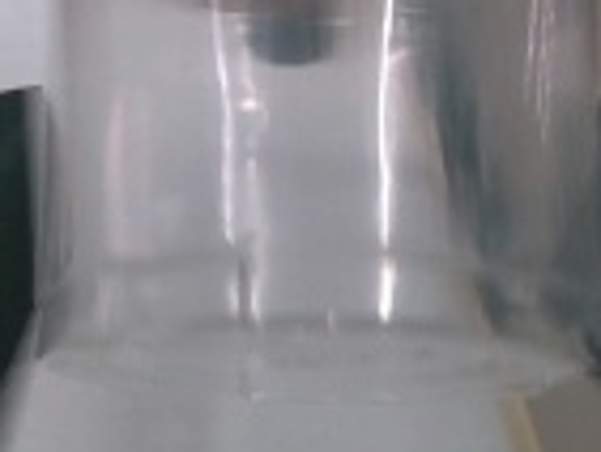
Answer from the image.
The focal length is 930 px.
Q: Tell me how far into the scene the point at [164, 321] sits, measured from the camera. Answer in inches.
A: Approximately 3.2 inches.
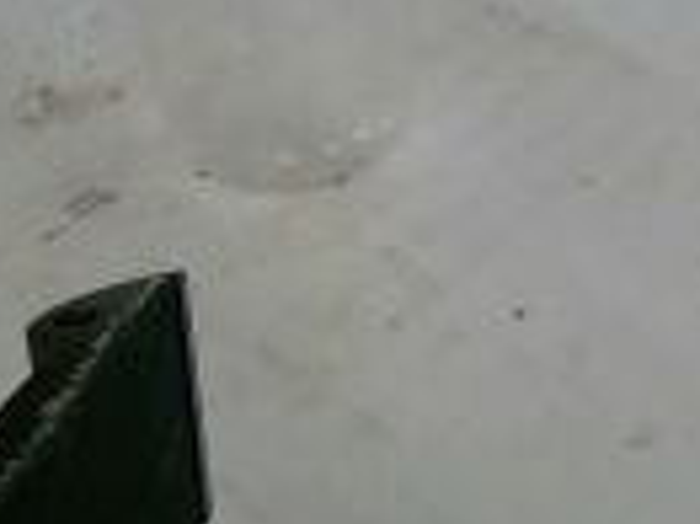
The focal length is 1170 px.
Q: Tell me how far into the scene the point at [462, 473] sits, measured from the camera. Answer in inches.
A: Approximately 7.0 inches.
